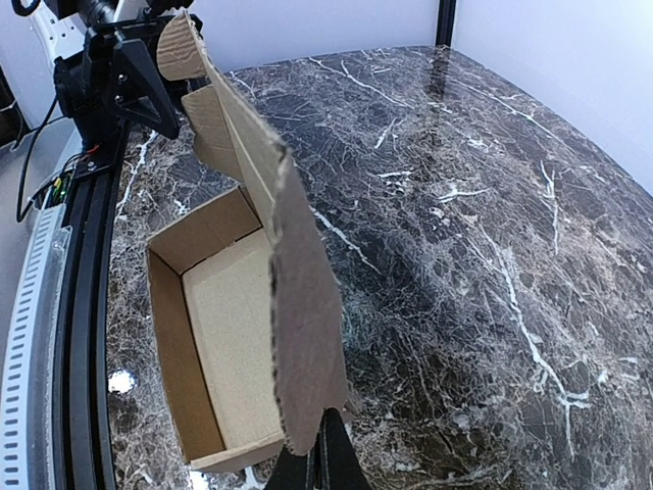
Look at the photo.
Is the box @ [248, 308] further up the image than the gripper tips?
Yes.

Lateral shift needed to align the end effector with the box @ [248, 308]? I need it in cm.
Left by 5.2 cm.

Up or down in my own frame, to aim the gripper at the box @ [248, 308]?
Down.

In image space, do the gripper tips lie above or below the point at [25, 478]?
Above.

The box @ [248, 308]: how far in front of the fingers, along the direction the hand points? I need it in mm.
149 mm.

